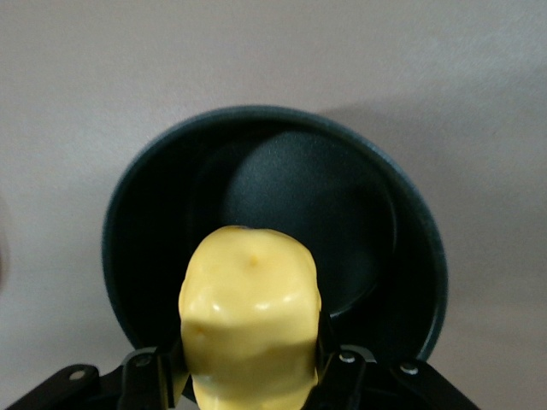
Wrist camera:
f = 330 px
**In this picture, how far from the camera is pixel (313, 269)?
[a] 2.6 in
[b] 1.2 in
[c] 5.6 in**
c

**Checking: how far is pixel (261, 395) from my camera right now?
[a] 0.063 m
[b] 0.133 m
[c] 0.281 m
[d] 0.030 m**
b

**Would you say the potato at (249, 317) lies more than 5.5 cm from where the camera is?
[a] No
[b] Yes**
b

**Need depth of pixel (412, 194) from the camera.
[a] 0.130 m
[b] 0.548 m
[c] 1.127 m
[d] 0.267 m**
a

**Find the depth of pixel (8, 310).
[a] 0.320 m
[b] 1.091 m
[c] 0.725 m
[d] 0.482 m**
a

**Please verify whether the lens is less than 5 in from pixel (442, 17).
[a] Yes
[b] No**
b

